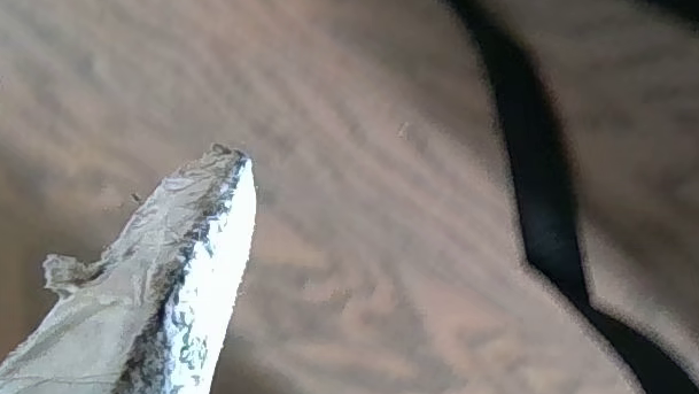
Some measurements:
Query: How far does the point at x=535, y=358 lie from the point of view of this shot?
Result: About 35.3cm
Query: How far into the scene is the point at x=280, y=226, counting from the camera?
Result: About 39.8cm
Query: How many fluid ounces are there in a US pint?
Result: There are 16 US fluid ounces in a US pint.
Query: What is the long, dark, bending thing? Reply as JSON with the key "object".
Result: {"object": "strap"}
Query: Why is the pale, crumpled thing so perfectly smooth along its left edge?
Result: It isn't smooth; that edge is ragged.
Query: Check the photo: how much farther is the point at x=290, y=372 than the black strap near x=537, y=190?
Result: About 13.5cm
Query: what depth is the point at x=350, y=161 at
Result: About 35.6cm
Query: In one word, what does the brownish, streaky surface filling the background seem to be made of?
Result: Wood
